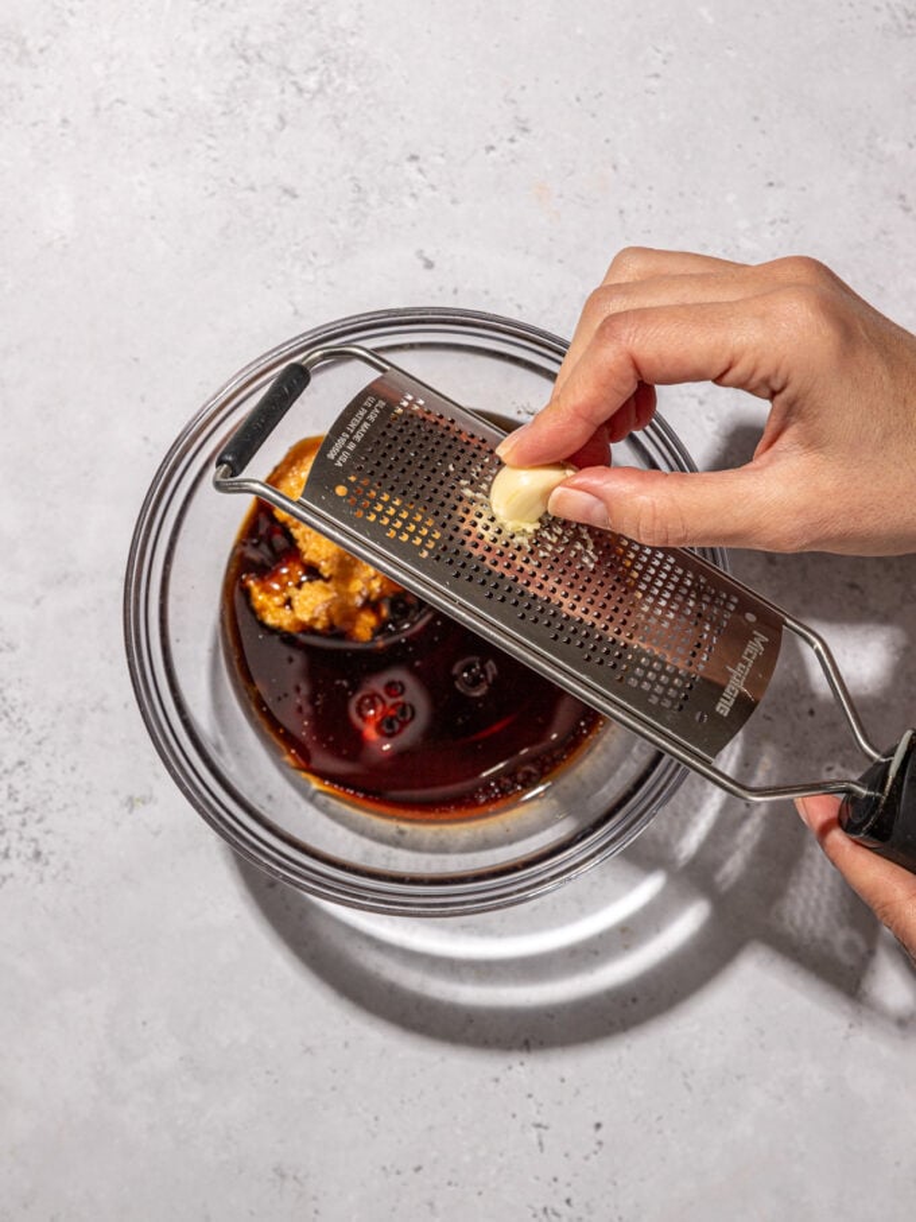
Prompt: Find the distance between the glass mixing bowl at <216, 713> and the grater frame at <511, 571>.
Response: approximately 0.108 m

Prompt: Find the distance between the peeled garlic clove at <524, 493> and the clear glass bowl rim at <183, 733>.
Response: approximately 0.128 m

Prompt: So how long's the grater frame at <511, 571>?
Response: approximately 0.199 m

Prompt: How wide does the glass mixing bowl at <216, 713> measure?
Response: approximately 0.181 m

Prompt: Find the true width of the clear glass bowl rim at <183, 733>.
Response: approximately 0.178 m

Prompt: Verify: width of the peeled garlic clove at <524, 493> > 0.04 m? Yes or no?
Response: no

